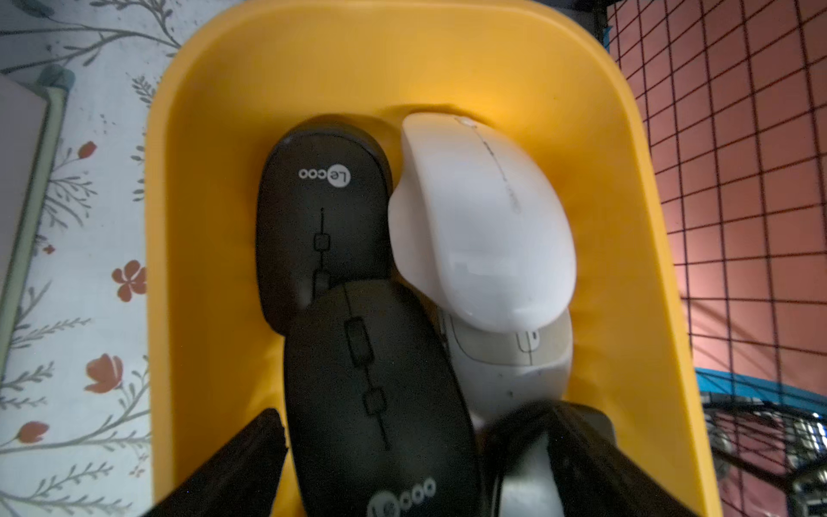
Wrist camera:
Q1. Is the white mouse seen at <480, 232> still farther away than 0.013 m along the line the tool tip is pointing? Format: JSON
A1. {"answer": true}

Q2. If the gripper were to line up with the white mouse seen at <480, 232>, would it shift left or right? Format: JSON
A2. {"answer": "right"}

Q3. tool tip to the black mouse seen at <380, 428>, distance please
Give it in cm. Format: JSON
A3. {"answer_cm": 1.4}

